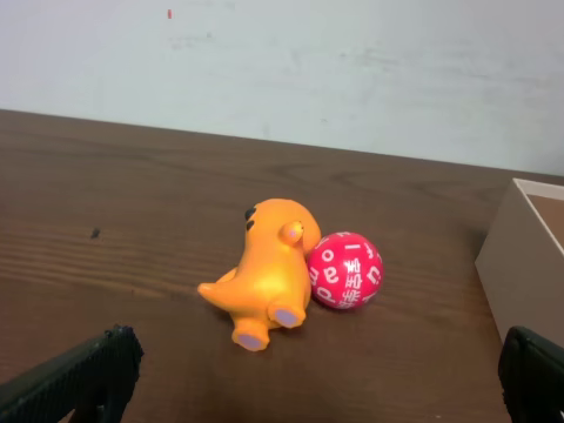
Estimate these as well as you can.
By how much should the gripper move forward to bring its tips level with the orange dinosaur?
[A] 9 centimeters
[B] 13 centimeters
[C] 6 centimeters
B
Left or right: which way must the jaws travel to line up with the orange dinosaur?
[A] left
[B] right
A
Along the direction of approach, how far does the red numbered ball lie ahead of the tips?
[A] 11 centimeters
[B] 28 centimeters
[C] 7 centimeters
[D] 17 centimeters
D
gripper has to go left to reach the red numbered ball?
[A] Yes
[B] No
B
